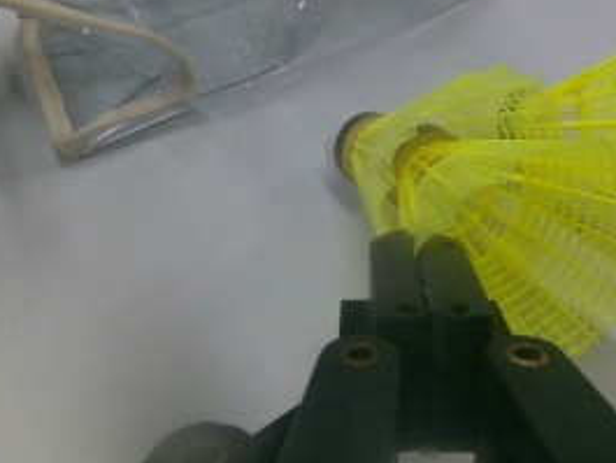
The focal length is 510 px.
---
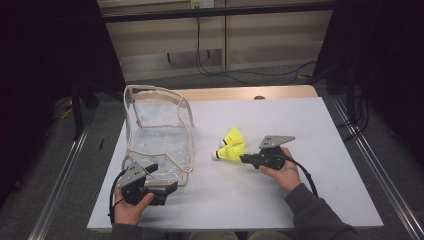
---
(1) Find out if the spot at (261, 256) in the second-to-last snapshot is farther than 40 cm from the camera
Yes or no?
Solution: No.
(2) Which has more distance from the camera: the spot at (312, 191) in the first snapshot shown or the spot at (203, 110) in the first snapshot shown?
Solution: Farther: the spot at (203, 110) in the first snapshot shown
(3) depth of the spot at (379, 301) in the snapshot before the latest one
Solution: About 8.3 cm from the camera.
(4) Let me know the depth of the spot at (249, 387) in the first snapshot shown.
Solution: Close to 14.4 cm.
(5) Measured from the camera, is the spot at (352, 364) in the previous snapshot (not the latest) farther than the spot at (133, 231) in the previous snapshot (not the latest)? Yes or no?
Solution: No.
